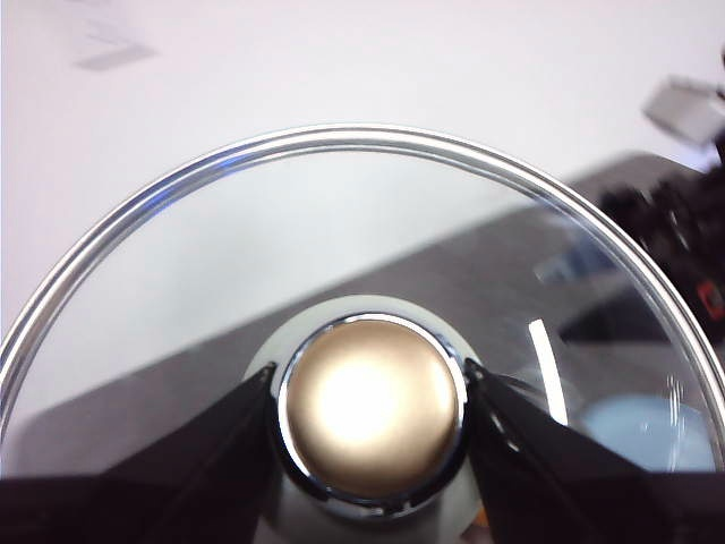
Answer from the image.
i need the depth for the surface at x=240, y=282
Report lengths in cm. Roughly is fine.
The surface at x=240, y=282 sits about 73 cm away.
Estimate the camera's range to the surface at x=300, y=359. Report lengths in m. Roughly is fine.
The camera is 0.11 m from the surface at x=300, y=359.
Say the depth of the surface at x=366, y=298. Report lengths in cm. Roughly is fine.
12 cm, roughly.
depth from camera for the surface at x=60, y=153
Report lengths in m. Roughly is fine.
Approximately 0.59 m.
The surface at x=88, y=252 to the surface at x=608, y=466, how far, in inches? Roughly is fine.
My estimate is 6 in.
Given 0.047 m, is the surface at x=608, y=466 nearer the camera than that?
No.
